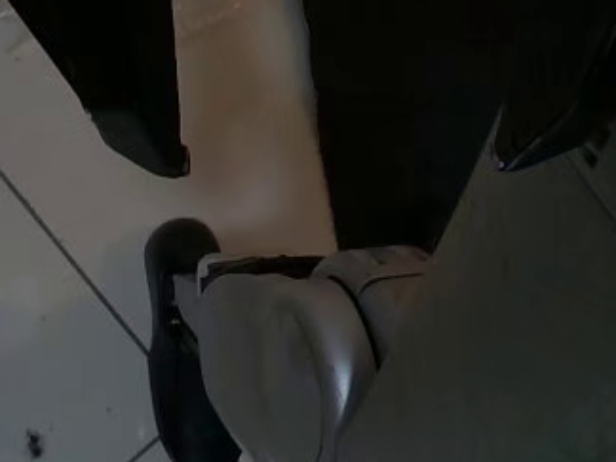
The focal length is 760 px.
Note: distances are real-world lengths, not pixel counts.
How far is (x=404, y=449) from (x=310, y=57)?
506 millimetres

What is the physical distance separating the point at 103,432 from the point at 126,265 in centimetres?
12.8

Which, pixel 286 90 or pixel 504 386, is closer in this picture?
pixel 504 386

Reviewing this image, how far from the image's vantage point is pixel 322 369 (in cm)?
24.3

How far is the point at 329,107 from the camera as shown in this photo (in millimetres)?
657

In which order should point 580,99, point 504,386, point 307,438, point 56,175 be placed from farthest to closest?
1. point 56,175
2. point 307,438
3. point 504,386
4. point 580,99

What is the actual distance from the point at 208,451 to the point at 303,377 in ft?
1.065

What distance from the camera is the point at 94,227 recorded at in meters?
0.573

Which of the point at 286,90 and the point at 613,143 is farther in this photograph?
the point at 286,90

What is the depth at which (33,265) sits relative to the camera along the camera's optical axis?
21.55 inches

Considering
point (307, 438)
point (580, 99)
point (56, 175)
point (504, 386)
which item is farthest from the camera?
point (56, 175)

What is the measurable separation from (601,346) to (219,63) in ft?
1.745

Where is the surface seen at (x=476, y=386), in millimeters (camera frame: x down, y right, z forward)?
(37, 39, 177)

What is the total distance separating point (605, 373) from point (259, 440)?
17.7 cm

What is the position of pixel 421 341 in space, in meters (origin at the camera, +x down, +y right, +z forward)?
(0.028, 0.029, 0.193)

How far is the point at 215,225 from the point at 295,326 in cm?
36.0

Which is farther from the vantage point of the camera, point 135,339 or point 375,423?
point 135,339

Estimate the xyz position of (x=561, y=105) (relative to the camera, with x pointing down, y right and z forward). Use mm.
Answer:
(-16, 32, 96)

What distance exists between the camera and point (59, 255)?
557 mm

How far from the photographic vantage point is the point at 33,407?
52.7 centimetres

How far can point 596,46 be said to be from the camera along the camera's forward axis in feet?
0.283

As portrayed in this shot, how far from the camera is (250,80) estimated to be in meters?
0.642

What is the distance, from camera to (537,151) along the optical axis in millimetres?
104
